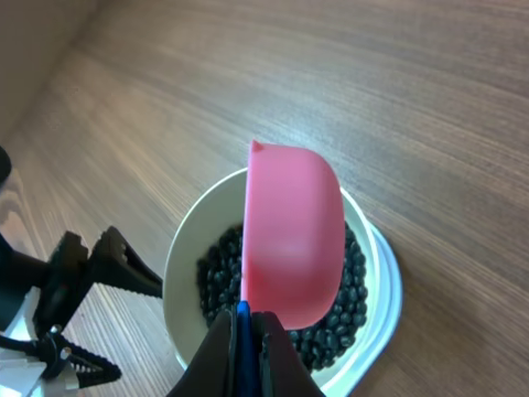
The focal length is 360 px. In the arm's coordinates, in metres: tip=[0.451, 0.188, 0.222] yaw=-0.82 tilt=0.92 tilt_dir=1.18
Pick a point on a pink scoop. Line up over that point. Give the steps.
Pink scoop: at (294, 227)
Spot straight below the gripper: (382, 337)
Error right in the picture: about 0.006 m, ignoring height (the point only appears left of the landing spot because of the viewpoint)
Error up in the picture: about 0.033 m
Picture right, in the arm's axes = (cos(yaw), sin(yaw)) = (cos(-0.82), sin(-0.82)) = (0.682, -0.731)
Picture up, in the arm's axes = (-sin(yaw), cos(yaw)) = (0.731, 0.682)
Move = error right * picture right + error up * picture up = 0.006 * (0.682, -0.731) + 0.033 * (0.731, 0.682) = (0.028, 0.018) m
Target = tip + move = (0.451, 0.188) + (0.028, 0.018) = (0.479, 0.206) m
Distance to move = sqrt(0.028^2 + 0.018^2) = 0.033 m
Lined up to begin with (within 0.02 m)? 0.033 >= 0.02, so no
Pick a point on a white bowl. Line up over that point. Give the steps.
White bowl: at (216, 211)
Spot straight below the gripper: (382, 337)
Error right in the picture: about -0.109 m
Error up in the picture: about 0.097 m
Picture right, in the arm's axes = (cos(yaw), sin(yaw)) = (cos(-0.82), sin(-0.82)) = (0.682, -0.731)
Picture up, in the arm's axes = (-sin(yaw), cos(yaw)) = (0.731, 0.682)
Move = error right * picture right + error up * picture up = -0.109 * (0.682, -0.731) + 0.097 * (0.731, 0.682) = (-0.003, 0.146) m
Target = tip + move = (0.451, 0.188) + (-0.003, 0.146) = (0.448, 0.334) m
Distance to move = sqrt((-0.003)^2 + 0.146^2) = 0.146 m
Lined up to begin with (within 0.02 m)? 0.146 >= 0.02, so no
